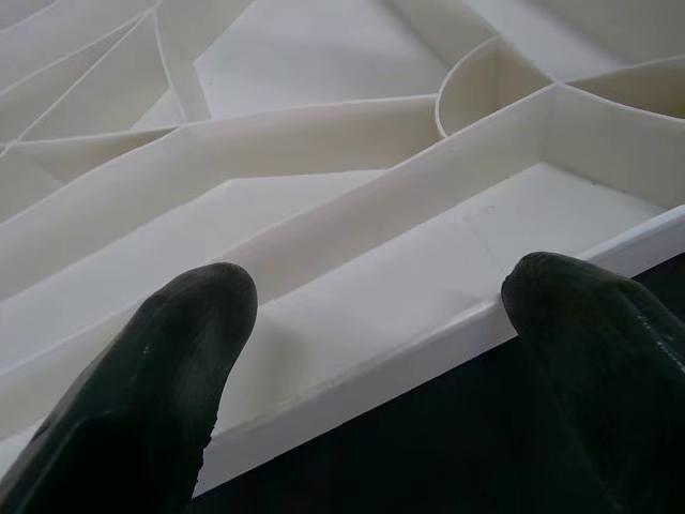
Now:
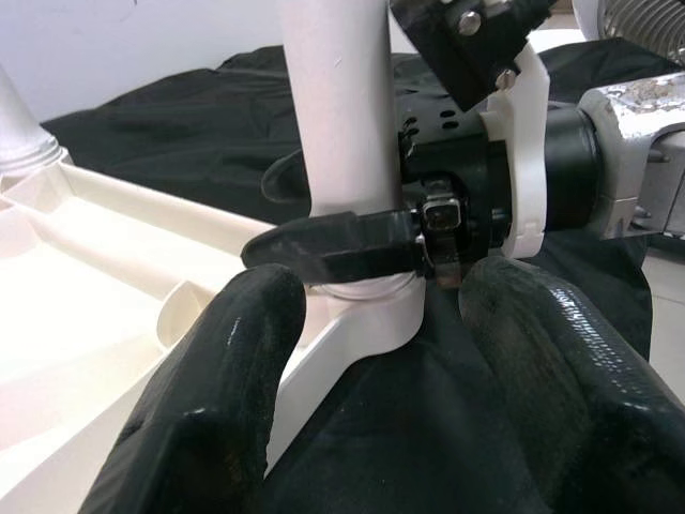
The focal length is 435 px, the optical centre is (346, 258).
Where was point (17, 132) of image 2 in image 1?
out of view
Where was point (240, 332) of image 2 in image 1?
on the gripper
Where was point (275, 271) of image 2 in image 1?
on the gripper
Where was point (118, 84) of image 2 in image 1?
out of view
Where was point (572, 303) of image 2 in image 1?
on the gripper
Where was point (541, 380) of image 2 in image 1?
on the gripper
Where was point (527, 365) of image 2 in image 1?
on the gripper
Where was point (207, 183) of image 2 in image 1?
out of view
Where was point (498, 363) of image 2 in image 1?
on the gripper
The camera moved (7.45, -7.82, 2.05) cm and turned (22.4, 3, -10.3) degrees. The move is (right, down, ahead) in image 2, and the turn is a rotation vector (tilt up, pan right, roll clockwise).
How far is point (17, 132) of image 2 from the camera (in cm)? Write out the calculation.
Match in image 1: out of view, so can't triangulate
Depth ≈ 30.4 cm
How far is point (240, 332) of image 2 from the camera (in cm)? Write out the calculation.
Match in image 1: it moves with the camera, so can't triangulate
Depth ≈ 6.8 cm
